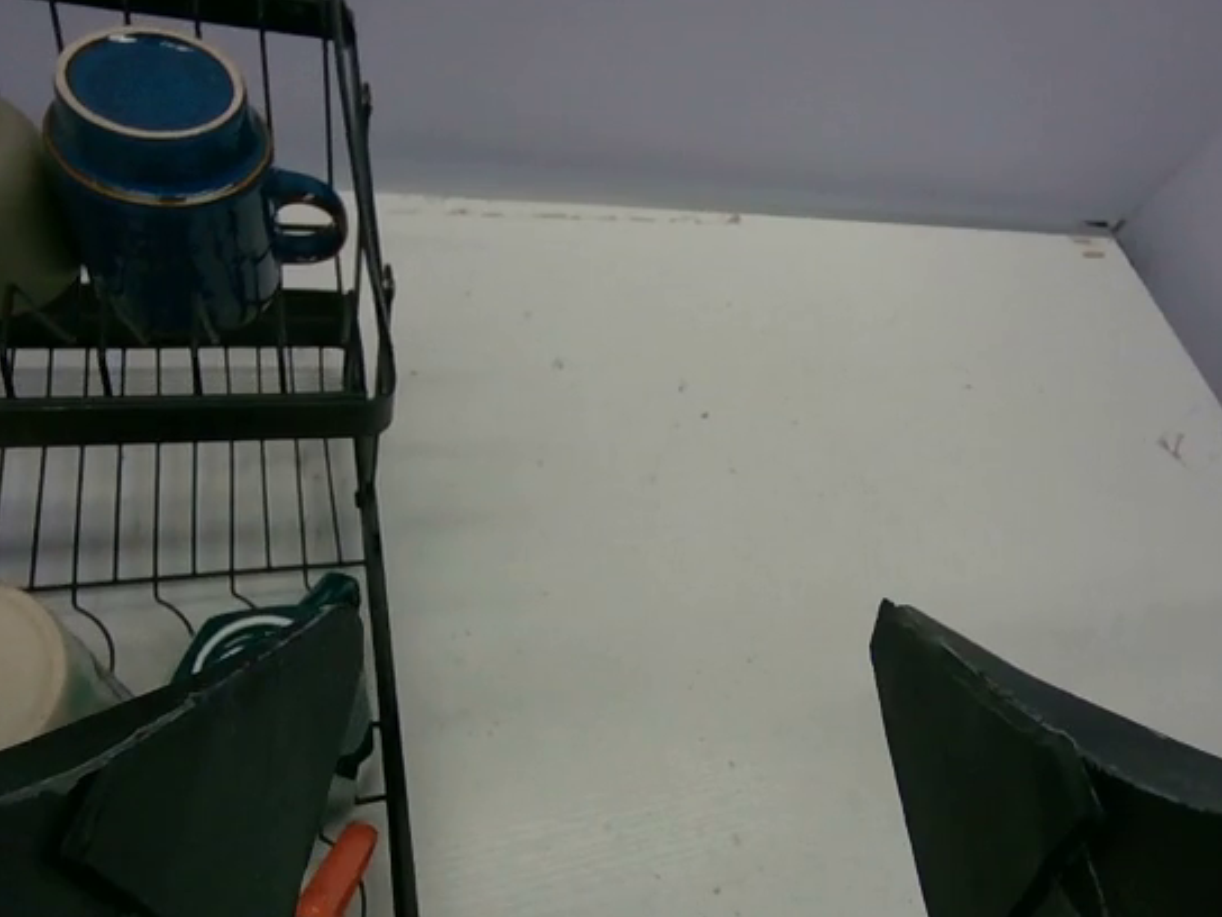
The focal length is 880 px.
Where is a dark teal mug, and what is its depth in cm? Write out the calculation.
Pixel: (171, 183)
Edges: (82, 246), (253, 111)
Size in pixels = sqrt((253 - 82)^2 + (246 - 111)^2) = 218 px
True size: about 7.0 cm
Distance = focal length * true size / size in pixels = 880 * 7.0 / 218 = 28.3 cm
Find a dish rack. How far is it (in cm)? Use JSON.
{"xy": [156, 486], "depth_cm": 47.5}
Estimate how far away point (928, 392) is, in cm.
70.0
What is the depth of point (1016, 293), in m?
0.802
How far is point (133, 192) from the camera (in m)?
0.262
